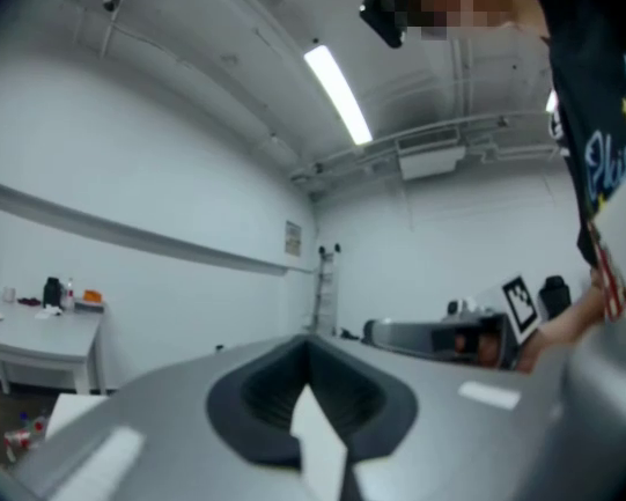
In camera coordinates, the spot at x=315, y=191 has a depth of 349 centimeters.
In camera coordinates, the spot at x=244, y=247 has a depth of 205 centimeters.
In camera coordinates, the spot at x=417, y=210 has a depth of 265 centimeters.
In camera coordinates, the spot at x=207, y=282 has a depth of 167 centimeters.
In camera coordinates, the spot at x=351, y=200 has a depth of 331 centimeters.
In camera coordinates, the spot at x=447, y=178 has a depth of 245 centimeters.
